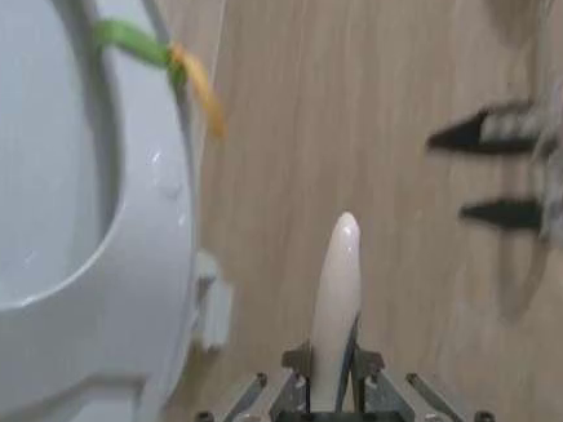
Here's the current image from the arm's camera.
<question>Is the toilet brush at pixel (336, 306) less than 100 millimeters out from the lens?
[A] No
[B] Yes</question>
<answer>A</answer>
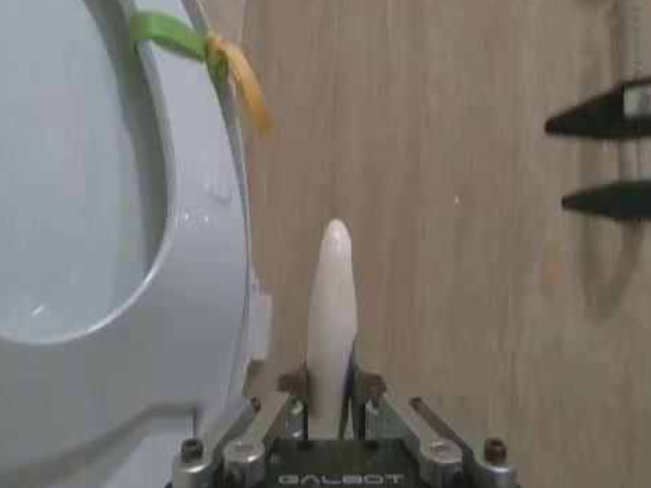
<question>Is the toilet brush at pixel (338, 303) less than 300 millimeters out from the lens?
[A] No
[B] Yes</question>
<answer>B</answer>
